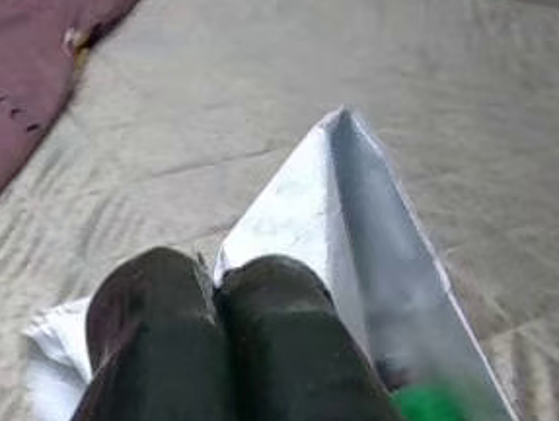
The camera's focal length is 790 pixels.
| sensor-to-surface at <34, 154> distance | 73.3 centimeters |
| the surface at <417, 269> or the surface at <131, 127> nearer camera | the surface at <417, 269> |
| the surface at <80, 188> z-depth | 70.7 centimeters |
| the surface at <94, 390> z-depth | 7.1 centimeters |
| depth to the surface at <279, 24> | 106.9 centimeters |
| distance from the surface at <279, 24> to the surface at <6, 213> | 53.2 centimeters |
